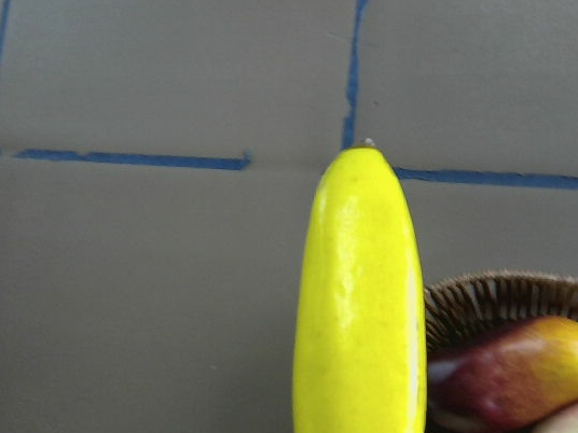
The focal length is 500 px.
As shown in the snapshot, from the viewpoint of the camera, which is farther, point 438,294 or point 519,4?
point 519,4

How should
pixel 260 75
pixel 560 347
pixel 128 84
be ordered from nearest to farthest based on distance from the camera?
pixel 560 347
pixel 260 75
pixel 128 84

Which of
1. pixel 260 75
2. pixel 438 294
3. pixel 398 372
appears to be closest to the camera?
pixel 398 372

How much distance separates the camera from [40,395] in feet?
1.58

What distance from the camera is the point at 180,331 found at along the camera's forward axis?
0.44 meters

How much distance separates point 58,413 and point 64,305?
9.8 centimetres

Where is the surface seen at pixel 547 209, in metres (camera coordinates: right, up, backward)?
(0.189, 0.005, -0.356)

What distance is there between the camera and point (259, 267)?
424mm

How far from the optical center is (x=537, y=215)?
1.174ft

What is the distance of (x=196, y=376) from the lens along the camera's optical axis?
430mm

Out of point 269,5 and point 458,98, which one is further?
point 269,5

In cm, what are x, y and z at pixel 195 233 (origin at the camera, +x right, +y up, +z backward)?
(-8.3, -1.5, -44.8)

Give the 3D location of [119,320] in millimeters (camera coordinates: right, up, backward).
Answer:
(-154, -95, -462)

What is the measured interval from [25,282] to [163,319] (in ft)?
0.53

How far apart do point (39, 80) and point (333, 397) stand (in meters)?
0.53

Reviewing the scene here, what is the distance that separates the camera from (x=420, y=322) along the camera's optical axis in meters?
0.13

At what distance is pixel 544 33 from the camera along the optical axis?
372mm

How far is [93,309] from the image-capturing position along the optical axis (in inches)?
18.62

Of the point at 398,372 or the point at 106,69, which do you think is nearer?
the point at 398,372

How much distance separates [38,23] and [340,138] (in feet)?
1.19

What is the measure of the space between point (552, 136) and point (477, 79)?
2.83 inches

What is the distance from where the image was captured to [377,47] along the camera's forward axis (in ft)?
1.36

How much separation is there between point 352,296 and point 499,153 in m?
0.29
